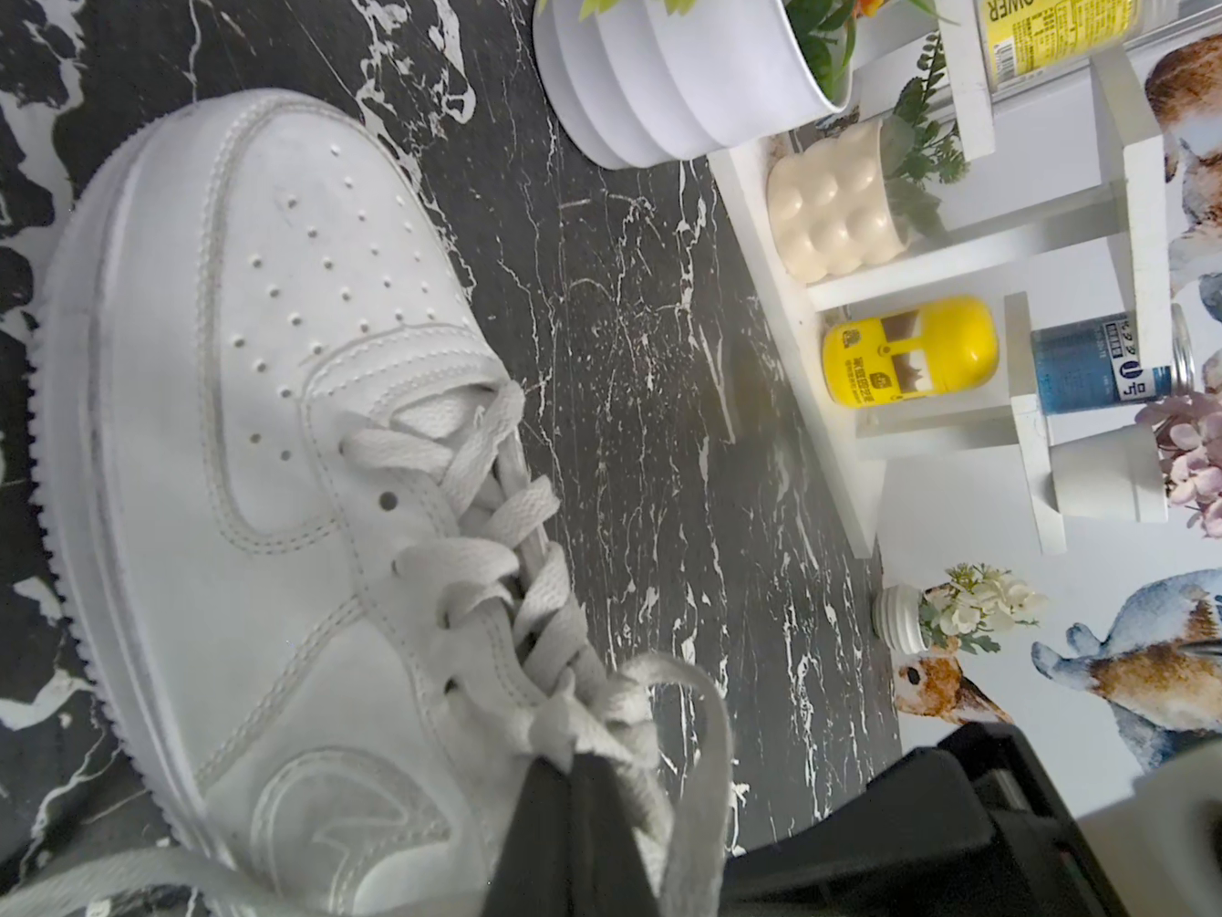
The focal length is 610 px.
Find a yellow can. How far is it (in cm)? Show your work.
Pixel: (930, 349)
Edge pixels: (902, 312), (919, 397)
Span in the image = √((919 − 902)² + (397 − 312)²) = 87 px
Real span ≈ 6.6 cm
Depth = focal length × real span / span in the image = 610 × 6.6 / 87 = 46.3 cm
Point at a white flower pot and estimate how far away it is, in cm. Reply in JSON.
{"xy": [662, 87], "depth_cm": 26.1}
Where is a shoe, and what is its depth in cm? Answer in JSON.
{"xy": [328, 616], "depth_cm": 12.3}
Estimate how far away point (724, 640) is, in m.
0.374
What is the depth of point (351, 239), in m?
0.141
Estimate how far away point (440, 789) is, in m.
0.115
